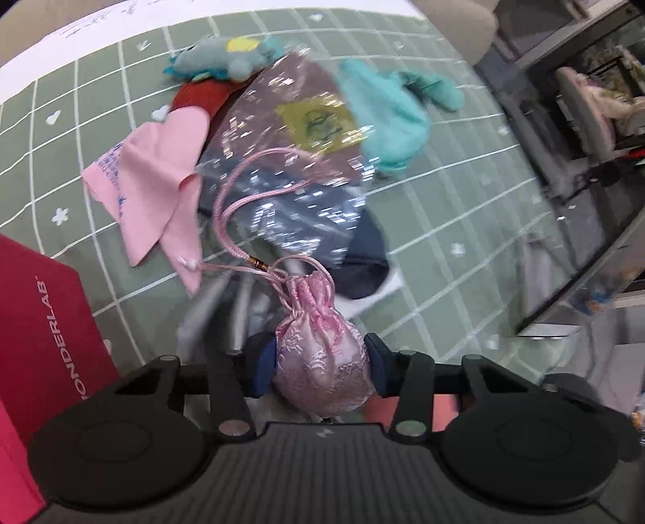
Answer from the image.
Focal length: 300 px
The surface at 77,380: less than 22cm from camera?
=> yep
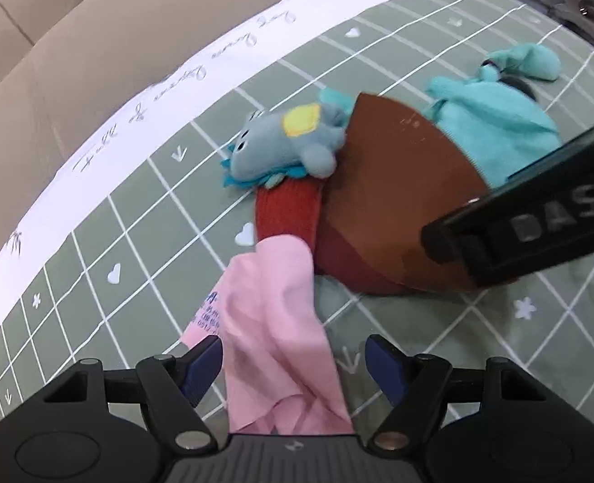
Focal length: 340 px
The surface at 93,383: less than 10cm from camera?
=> yep
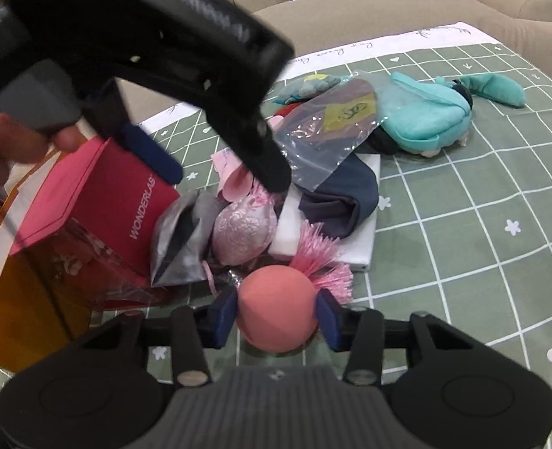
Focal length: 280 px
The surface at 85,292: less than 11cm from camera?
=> nope
